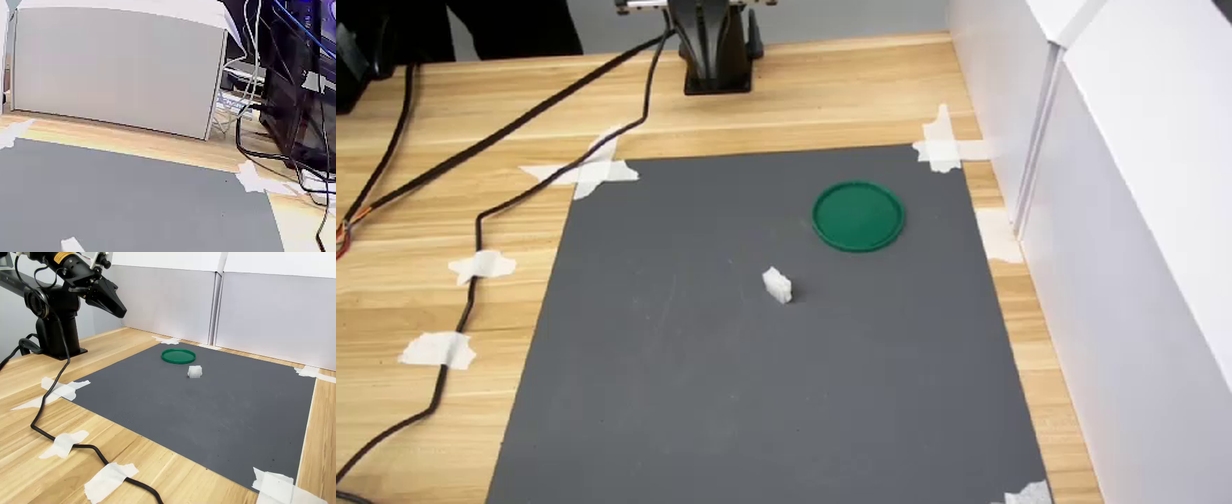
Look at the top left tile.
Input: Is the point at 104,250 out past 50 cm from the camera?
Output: No
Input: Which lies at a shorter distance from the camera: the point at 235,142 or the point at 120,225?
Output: The point at 120,225
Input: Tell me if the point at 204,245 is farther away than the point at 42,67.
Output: No
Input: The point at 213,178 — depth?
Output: 41.9 cm
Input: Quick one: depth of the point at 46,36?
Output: 47.2 cm
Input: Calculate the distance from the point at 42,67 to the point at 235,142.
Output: 34.6 cm
